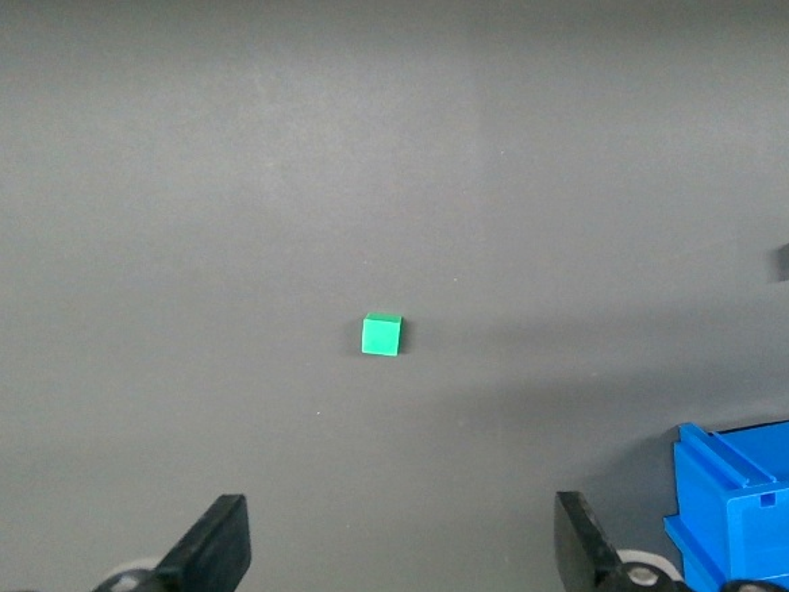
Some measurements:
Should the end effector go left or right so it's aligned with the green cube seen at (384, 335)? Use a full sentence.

To reach the green cube seen at (384, 335), the hand has to go left.

